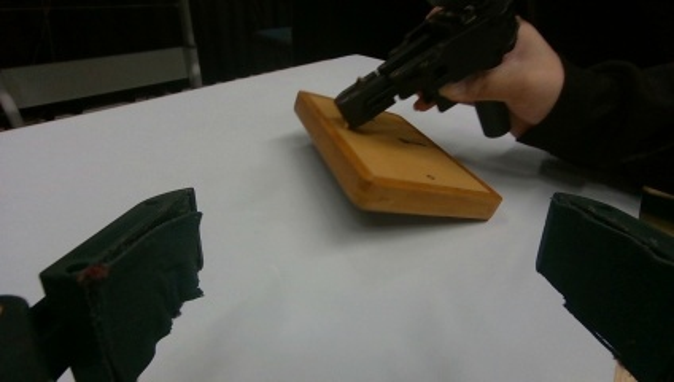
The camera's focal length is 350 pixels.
In this picture, how far from the camera is the spot at (617, 144), in mm?
Around 270 mm
Of the two, the board at (398, 163) and the spot at (21, 67), which is closest to the camera?
The board at (398, 163)
At what distance from the camera does the spot at (511, 280) appear, in mm?
Around 210 mm
Measured from the camera, is the spot at (614, 101) farther than the spot at (202, 43)? (Y/N)
N
What depth does the camera see the spot at (488, 31) at, in mm?
Around 231 mm
